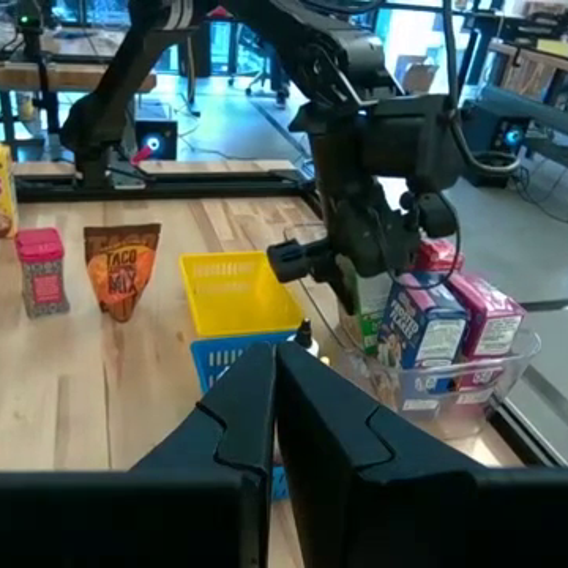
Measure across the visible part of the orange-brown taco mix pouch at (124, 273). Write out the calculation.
True size ≈ 6.8 cm
Opposite edges: (89, 275), (152, 272)
Size in the image = √((152 - 89)² + (275 - 272)²) = 63 px
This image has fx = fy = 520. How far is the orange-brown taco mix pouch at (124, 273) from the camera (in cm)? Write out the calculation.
Distance from the camera = focal length × true size / size in the image = 520 × 6.8 / 63 = 56.1 cm
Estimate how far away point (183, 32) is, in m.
0.599
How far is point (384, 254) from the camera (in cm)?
45.1
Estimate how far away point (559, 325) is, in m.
2.132
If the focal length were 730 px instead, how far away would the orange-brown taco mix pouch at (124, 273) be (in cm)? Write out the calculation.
Distance from the camera = focal length × true size / size in the image = 730 × 6.8 / 63 = 78.8 cm
